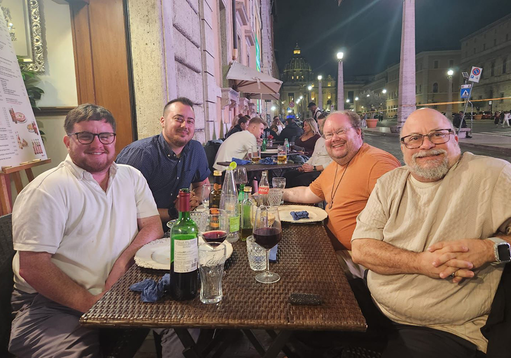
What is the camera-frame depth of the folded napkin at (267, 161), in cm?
523.0
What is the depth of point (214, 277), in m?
1.293
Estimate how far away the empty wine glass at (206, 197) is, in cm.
224.2
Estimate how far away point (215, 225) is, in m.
1.660
